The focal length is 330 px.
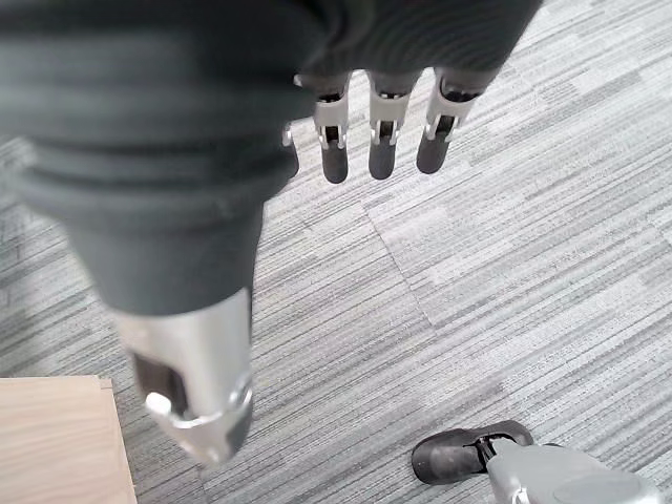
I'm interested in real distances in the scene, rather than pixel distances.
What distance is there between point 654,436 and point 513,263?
12.57 inches

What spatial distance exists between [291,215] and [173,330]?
0.577 m

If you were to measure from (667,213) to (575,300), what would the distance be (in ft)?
0.792

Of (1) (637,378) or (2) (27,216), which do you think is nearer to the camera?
(1) (637,378)

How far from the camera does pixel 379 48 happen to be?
71 mm

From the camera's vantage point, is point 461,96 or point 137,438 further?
point 137,438

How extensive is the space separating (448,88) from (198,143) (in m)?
0.102

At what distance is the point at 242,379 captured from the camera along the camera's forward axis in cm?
8.2

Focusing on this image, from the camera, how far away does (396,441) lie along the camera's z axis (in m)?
0.512

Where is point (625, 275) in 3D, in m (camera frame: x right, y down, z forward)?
(0.512, 0.012, 0.555)

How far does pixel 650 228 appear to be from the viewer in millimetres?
572

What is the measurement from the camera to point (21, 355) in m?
0.585

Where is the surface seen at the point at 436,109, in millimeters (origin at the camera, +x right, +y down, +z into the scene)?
(47, -64, 135)

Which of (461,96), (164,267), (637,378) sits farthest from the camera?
(637,378)

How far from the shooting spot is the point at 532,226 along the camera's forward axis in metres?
0.593

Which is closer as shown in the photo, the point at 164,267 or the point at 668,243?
the point at 164,267

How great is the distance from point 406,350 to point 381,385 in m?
0.071

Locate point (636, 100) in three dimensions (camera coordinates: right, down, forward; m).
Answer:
(0.623, -0.331, 0.642)

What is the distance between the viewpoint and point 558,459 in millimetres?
305

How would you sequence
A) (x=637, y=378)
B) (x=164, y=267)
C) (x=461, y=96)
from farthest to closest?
(x=637, y=378) > (x=461, y=96) > (x=164, y=267)

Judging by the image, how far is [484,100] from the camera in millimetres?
671

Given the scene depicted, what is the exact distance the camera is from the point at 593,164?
61.4 centimetres

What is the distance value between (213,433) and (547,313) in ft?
2.021
